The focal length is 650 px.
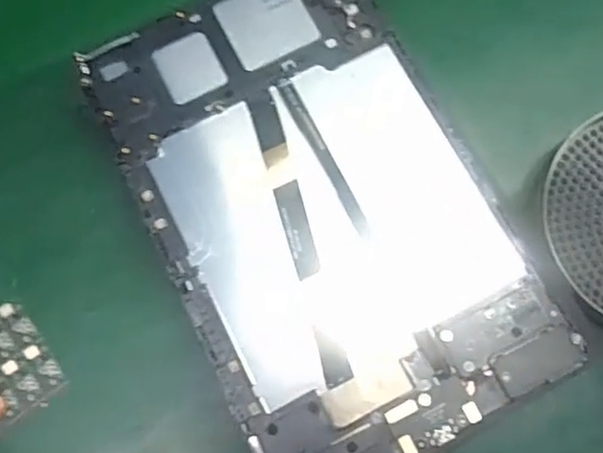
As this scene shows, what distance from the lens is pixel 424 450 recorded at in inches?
10.72

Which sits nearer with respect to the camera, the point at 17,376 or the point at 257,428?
the point at 257,428

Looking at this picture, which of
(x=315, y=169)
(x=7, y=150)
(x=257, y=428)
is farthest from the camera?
(x=7, y=150)

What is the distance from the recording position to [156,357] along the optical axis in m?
0.312

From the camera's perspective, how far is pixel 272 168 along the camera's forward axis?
1.006ft

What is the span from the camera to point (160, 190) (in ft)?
1.009

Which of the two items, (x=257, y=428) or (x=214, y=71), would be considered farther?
(x=214, y=71)

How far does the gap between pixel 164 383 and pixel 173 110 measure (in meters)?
0.132

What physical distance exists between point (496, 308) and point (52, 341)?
211mm

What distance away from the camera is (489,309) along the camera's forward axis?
28.4 centimetres

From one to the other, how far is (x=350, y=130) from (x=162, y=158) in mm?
92

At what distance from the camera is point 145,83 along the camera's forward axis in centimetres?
32.1

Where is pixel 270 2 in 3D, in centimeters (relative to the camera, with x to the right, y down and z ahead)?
(-1.6, -11.4, 32.9)

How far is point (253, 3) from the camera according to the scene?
1.083 feet

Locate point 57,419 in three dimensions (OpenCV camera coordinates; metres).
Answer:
(-0.115, 0.091, 0.308)

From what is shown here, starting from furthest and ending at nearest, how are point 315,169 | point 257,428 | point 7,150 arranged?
point 7,150
point 315,169
point 257,428

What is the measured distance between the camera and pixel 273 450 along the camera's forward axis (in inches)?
10.86

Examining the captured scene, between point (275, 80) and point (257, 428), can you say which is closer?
point (257, 428)

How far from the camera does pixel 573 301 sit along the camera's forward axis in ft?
0.953

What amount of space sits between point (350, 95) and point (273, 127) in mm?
41

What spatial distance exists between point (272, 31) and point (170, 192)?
0.317ft

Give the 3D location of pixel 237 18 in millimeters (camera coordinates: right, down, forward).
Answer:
(-32, -105, 328)

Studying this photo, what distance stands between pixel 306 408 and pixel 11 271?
166 millimetres
